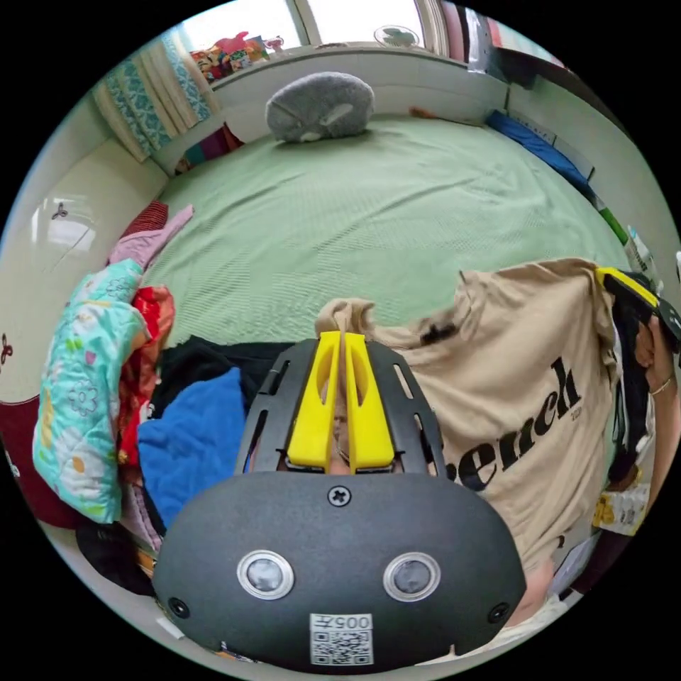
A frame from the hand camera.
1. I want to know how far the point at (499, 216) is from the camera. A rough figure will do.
about 29 cm
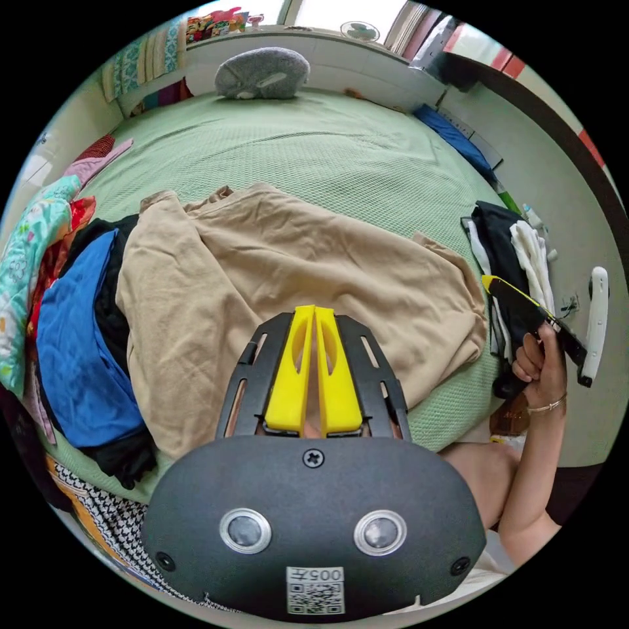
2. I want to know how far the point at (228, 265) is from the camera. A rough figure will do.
about 19 cm
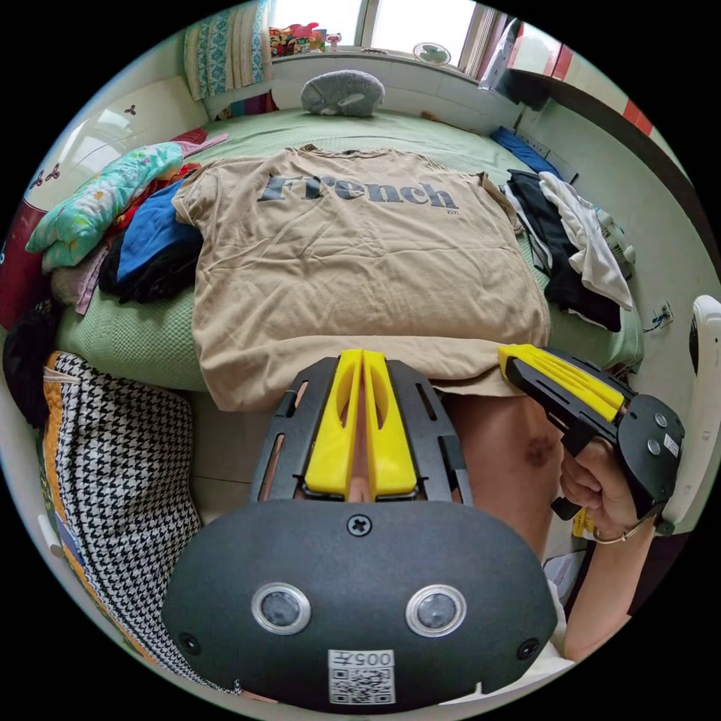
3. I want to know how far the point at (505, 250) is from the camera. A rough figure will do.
about 30 cm
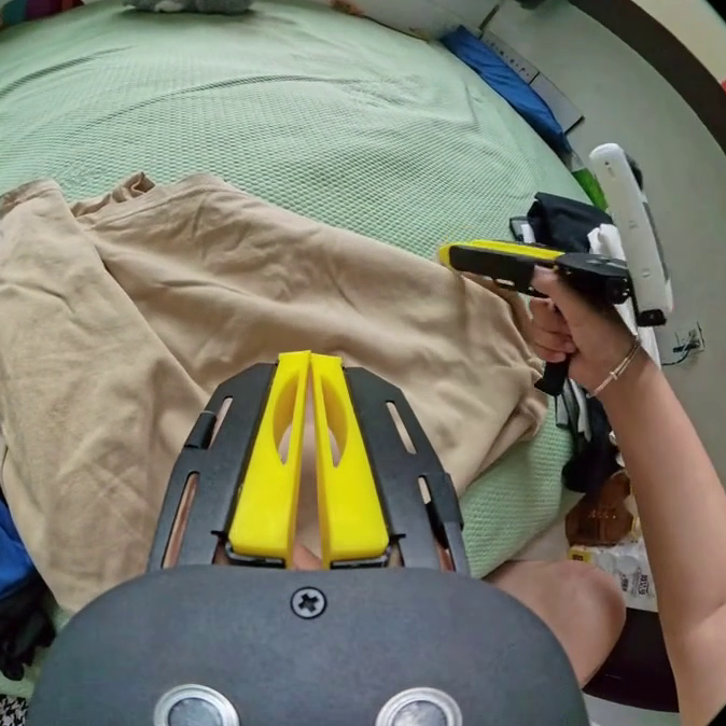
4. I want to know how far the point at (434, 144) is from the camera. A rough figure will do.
about 42 cm
